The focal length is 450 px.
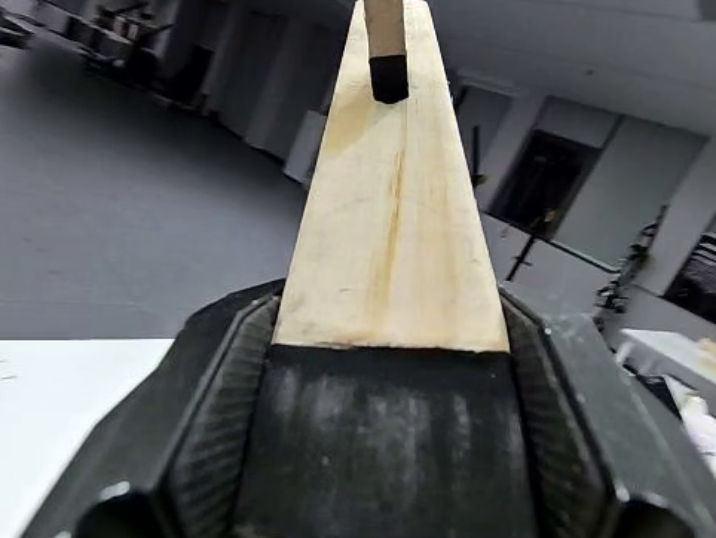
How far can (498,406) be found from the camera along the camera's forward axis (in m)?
0.065

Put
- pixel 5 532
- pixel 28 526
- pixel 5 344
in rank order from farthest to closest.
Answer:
pixel 5 344, pixel 5 532, pixel 28 526

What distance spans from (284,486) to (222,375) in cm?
1.8

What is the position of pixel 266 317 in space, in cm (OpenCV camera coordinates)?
(-1.5, 0.8, 7.8)

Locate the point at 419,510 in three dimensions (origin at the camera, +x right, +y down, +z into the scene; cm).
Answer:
(0.8, 3.3, 6.0)

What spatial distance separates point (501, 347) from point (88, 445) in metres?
0.057

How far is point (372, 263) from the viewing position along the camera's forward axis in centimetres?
8.7

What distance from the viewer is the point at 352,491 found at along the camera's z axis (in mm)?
63

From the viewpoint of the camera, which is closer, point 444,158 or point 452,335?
point 452,335

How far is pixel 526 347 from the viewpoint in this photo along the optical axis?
0.219 feet

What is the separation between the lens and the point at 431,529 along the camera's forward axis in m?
0.059

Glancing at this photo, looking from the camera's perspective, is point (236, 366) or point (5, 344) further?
point (5, 344)

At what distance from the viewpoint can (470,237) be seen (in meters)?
0.090

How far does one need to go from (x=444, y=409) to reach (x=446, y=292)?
0.022 metres

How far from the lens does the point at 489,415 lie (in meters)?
0.064

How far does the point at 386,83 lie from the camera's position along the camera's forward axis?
0.119 m

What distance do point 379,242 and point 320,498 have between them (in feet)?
0.156

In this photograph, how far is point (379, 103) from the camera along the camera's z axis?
12.1cm

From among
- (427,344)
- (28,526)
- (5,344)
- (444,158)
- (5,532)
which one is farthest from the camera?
(5,344)

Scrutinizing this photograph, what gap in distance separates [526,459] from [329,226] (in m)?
0.058

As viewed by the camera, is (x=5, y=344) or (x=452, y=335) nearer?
(x=452, y=335)

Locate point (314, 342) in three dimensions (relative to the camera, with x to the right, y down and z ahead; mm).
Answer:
(-7, 12, 75)

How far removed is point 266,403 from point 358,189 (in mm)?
52
